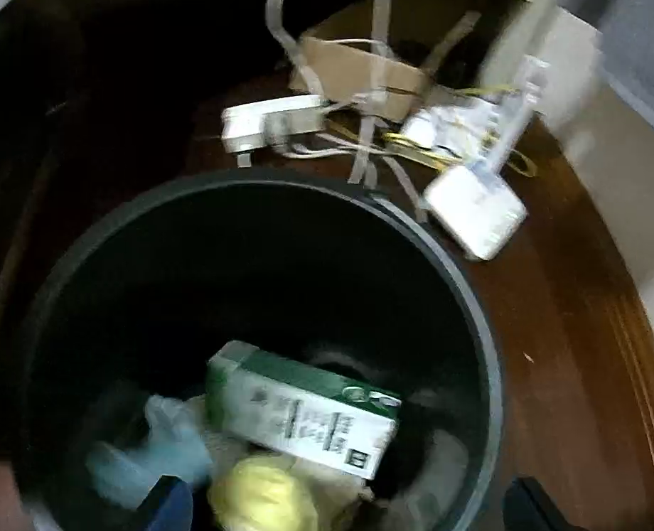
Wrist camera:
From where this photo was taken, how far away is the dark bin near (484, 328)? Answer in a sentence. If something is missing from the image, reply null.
It's roughly 20.4 cm from the lens.
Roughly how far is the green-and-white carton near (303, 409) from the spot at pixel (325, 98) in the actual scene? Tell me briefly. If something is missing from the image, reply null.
roughly 53.8 cm
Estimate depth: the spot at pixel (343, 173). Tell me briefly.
Estimated at 60.9 cm.
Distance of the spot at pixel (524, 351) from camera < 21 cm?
No
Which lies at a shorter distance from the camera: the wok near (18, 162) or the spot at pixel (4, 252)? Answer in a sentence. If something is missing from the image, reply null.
null
